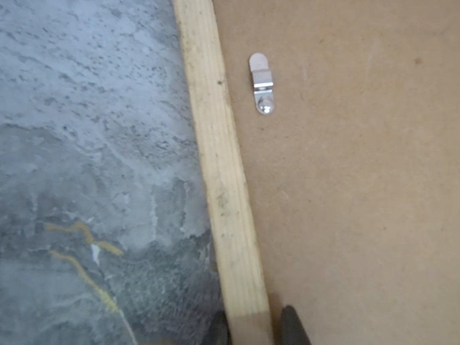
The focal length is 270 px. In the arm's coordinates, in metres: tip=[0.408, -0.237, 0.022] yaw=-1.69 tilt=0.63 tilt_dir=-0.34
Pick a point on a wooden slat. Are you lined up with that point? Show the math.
Wooden slat: at (239, 264)
Where the gripper would land if lowered straight down: (252, 326)
Gap right in the picture ~ -0.005 m
Gap up in the picture ~ 0.020 m
Picture right, in the arm's axes = (cos(yaw), sin(yaw)) = (cos(-1.69), sin(-1.69)) = (-0.119, -0.993)
Picture up, in the arm's axes = (-sin(yaw), cos(yaw)) = (0.993, -0.119)
Move = gap right * picture right + gap up * picture up = -0.005 * (-0.119, -0.993) + 0.020 * (0.993, -0.119) = (0.020, 0.003) m
New position = tip + move = (0.408, -0.237) + (0.020, 0.003) = (0.428, -0.234) m
Length of the move = sqrt(0.020**2 + 0.003**2) = 0.02022 m
Lined up (within 0.02 m)? 0.02022 >= 0.02, so no
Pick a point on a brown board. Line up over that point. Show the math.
Brown board: at (443, 158)
Where the gripper would land if lowered straight down: (252, 326)
Gap right in the picture ~ 0.086 m
Gap up in the picture ~ 0.058 m
Picture right, in the arm's axes = (cos(yaw), sin(yaw)) = (cos(-1.69), sin(-1.69)) = (-0.119, -0.993)
Picture up, in the arm's axes = (-sin(yaw), cos(yaw)) = (0.993, -0.119)
Move = gap right * picture right + gap up * picture up = 0.086 * (-0.119, -0.993) + 0.058 * (0.993, -0.119) = (0.047, -0.092) m
New position = tip + move = (0.408, -0.237) + (0.047, -0.092) = (0.455, -0.329) m
Length of the move = sqrt(0.047**2 + (-0.092)**2) = 0.103 m
Lined up before the move (within 0.02 m)? 0.103 >= 0.02, so no
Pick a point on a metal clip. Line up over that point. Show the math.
Metal clip: at (258, 61)
Where the gripper would land if lowered straight down: (252, 326)
Gap right in the picture ~ 0.003 m
Gap up in the picture ~ 0.093 m
Picture right, in the arm's axes = (cos(yaw), sin(yaw)) = (cos(-1.69), sin(-1.69)) = (-0.119, -0.993)
Picture up, in the arm's axes = (-sin(yaw), cos(yaw)) = (0.993, -0.119)
Move = gap right * picture right + gap up * picture up = 0.003 * (-0.119, -0.993) + 0.093 * (0.993, -0.119) = (0.092, -0.014) m
New position = tip + move = (0.408, -0.237) + (0.092, -0.014) = (0.500, -0.251) m
Length of the move = sqrt(0.092**2 + (-0.014)**2) = 0.093 m
Lined up before the move (within 0.02 m)? 0.093 >= 0.02, so no
